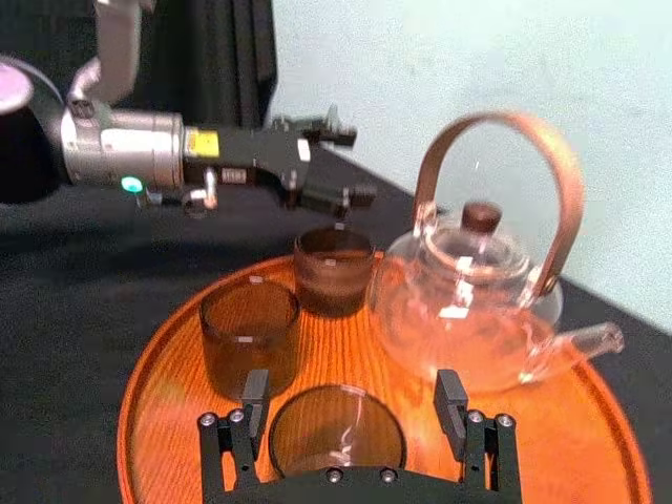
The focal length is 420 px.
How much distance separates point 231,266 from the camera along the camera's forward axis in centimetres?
42.2

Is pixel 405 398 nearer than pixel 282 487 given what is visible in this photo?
No

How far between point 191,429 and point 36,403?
0.109 meters

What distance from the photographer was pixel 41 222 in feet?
1.563

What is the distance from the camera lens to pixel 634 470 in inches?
9.62

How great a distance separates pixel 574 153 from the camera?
0.441 m

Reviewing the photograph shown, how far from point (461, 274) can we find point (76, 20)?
3.255ft

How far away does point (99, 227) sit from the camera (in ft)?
1.552

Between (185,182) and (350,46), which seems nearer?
(185,182)

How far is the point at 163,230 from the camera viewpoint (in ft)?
1.560

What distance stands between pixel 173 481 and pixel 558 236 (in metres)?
0.263

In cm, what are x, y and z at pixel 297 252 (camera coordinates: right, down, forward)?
(-3.4, -0.5, 35.1)

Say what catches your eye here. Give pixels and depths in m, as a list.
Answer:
- round orange-brown wooden tray (158, 356): 0.305 m

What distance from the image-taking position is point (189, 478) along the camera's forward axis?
0.758ft

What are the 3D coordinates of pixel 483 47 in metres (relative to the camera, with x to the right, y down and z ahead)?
(0.177, -0.257, 0.500)

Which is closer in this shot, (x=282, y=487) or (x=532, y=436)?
(x=282, y=487)

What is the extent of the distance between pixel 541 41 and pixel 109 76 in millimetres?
424

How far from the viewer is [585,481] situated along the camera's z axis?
0.805ft
